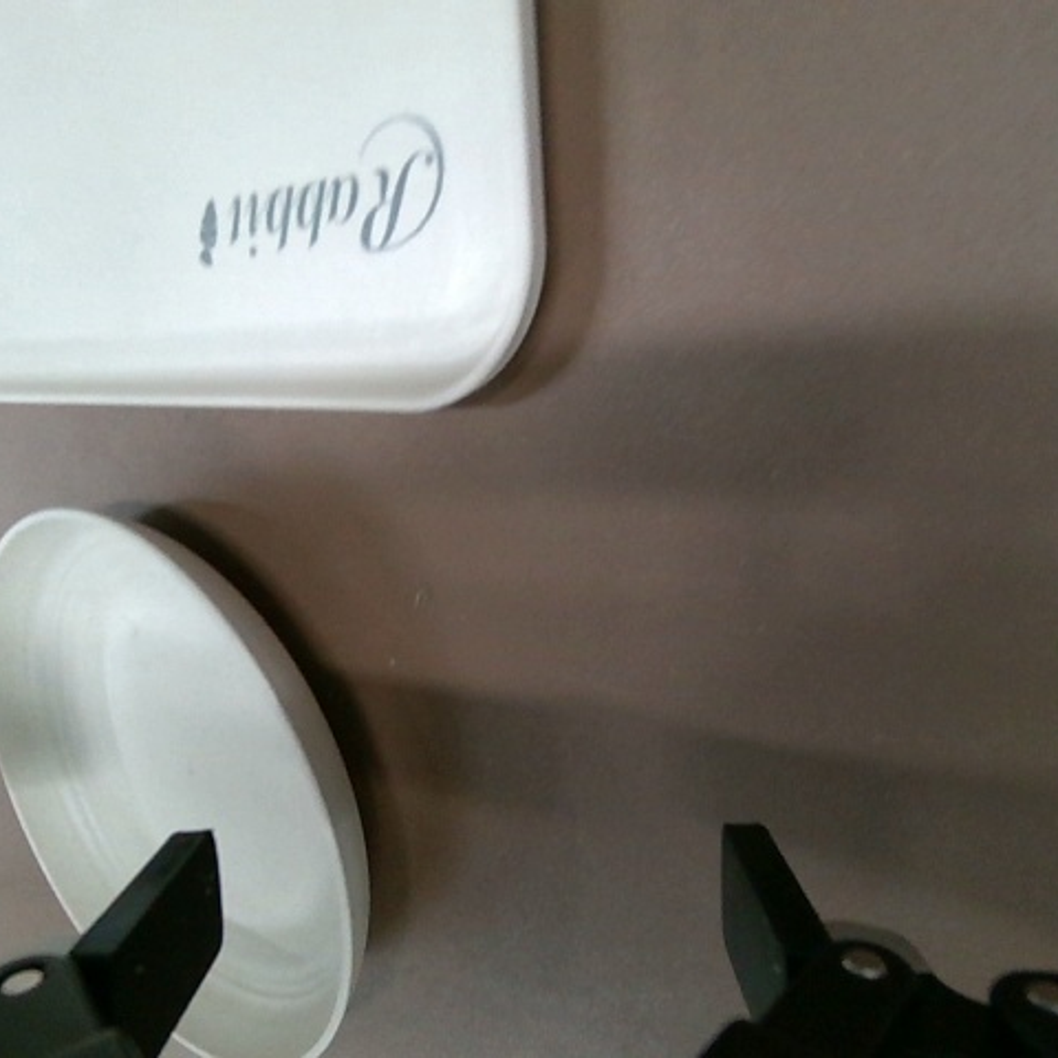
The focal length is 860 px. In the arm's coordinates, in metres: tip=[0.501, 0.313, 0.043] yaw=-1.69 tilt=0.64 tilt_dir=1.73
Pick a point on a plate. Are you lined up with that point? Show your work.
Plate: pixel (153, 715)
Where the gripper would land if lowered straight down: (596, 740)
Error right in the picture: about -0.180 m
Error up in the picture: about -0.045 m (measured in the arm's xy plane; from this camera angle, the point appears above the landing spot)
Picture right, in the arm's axes = (cos(yaw), sin(yaw)) = (cos(-1.69), sin(-1.69)) = (-0.119, -0.993)
Picture up, in the arm's axes = (-sin(yaw), cos(yaw)) = (0.993, -0.119)
Move = error right * picture right + error up * picture up = -0.180 * (-0.119, -0.993) + (-0.045) * (0.993, -0.119) = (-0.023, 0.184) m
Target = tip + move = (0.501, 0.313) + (-0.023, 0.184) = (0.478, 0.497) m
Distance to move = sqrt((-0.023)^2 + 0.184^2) = 0.185 m
Lined up (within 0.02 m)? 0.185 >= 0.02, so no
